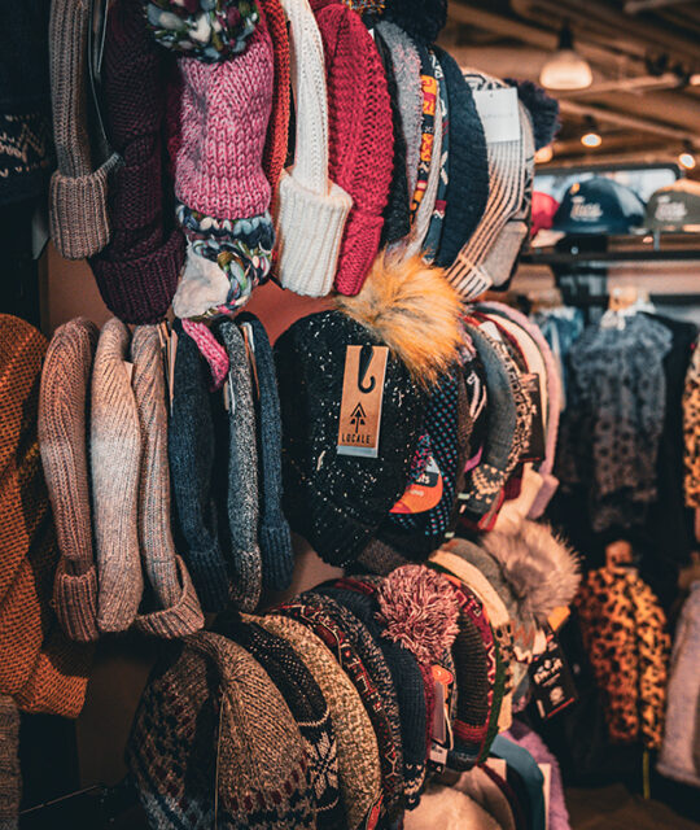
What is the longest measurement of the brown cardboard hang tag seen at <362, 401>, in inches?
roughly 3.5in
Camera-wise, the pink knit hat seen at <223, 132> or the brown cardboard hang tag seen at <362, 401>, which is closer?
the pink knit hat
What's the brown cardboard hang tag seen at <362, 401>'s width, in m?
roughly 0.033m
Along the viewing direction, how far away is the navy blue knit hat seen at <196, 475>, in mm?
roughly 835mm
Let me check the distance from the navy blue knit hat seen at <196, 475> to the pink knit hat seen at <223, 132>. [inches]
roughly 9.4in
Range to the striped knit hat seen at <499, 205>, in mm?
roughly 1109mm
